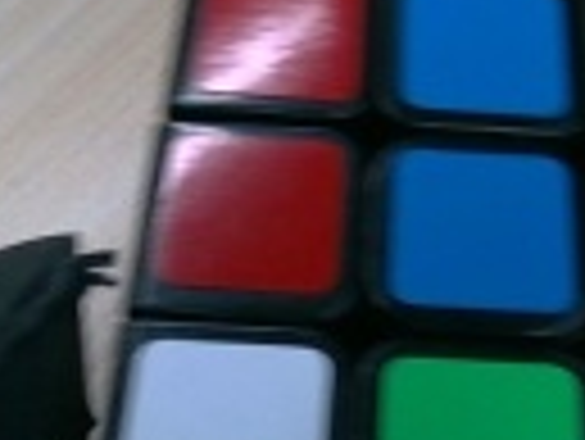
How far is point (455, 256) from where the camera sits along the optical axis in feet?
0.241

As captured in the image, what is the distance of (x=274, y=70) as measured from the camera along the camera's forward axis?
8.1 centimetres

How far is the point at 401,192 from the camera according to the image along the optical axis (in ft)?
0.250

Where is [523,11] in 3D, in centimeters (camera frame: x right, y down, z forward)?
(2.0, -1.8, 8.4)

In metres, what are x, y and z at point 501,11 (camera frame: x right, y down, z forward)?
(0.018, -0.018, 0.084)

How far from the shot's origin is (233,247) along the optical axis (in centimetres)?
7.4

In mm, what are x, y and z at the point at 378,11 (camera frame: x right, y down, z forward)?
(7, -18, 84)

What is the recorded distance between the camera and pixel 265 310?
71 millimetres

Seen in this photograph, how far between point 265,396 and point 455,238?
0.019 m

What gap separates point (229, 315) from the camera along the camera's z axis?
0.233 feet

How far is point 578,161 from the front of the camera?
78mm

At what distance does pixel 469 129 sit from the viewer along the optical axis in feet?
0.258

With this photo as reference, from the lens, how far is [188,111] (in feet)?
0.262

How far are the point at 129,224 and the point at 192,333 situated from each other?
0.259 feet

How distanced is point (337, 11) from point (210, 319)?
30mm
